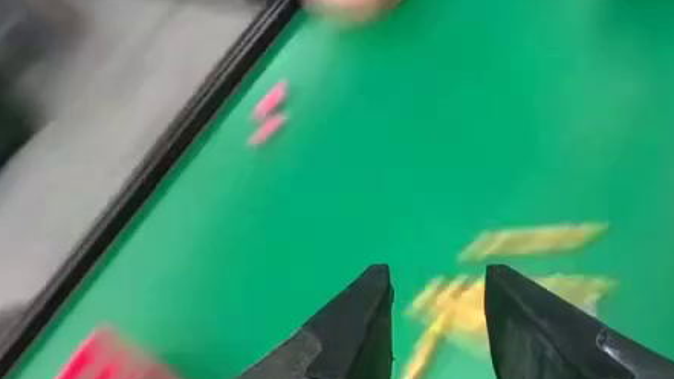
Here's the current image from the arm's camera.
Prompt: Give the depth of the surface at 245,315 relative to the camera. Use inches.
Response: Approximately 17.5 in.

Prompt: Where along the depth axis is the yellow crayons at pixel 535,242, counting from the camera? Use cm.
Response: Approximately 35.6 cm.

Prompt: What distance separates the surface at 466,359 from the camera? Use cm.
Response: Approximately 33.8 cm.

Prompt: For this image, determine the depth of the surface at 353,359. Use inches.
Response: Approximately 2.5 in.

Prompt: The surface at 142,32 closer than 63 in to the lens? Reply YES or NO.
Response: NO.

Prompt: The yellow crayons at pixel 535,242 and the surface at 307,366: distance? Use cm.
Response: Approximately 33.1 cm.

